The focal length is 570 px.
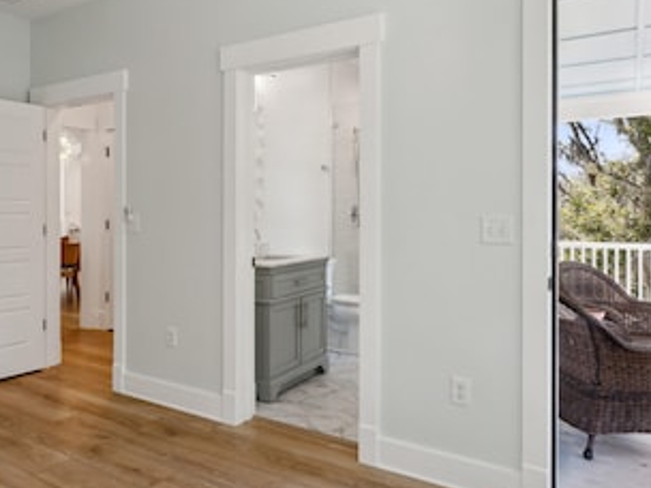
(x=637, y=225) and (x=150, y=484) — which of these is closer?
(x=150, y=484)

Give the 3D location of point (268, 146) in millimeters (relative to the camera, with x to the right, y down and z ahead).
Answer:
(-525, -858, 4997)

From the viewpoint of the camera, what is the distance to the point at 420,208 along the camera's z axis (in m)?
2.85

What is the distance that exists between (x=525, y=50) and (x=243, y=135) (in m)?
1.49

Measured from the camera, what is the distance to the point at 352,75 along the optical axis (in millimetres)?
6018

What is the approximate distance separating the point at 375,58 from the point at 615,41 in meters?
3.32

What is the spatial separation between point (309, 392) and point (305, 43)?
2.31 meters

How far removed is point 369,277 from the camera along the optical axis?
2.96 m

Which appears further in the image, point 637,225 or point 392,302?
point 637,225

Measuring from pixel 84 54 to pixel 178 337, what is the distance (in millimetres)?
2126

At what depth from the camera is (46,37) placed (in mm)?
3951

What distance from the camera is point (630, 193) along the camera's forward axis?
24.3ft

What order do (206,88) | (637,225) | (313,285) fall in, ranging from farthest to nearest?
(637,225) → (313,285) → (206,88)

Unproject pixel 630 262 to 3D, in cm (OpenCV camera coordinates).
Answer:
(307, 15, 709)

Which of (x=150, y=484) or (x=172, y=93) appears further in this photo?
(x=172, y=93)

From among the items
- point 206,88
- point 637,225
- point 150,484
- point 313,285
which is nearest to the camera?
point 150,484

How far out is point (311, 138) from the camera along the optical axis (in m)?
5.71

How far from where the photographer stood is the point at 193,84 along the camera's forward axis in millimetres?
3397

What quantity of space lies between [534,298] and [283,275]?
65.5 inches

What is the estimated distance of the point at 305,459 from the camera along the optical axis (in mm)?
3002

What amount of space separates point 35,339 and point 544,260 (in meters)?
3.40

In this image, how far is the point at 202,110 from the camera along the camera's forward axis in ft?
11.1

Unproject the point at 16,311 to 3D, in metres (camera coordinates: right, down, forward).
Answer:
(-2.26, 0.51, 3.84)
